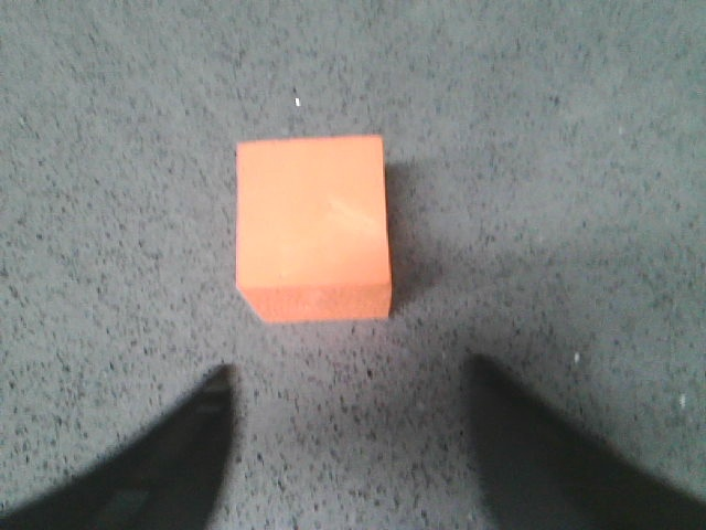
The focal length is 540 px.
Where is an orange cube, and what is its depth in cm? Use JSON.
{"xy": [312, 251], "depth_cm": 20.7}
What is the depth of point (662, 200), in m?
0.275
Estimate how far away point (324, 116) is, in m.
0.300
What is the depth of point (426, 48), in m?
0.314
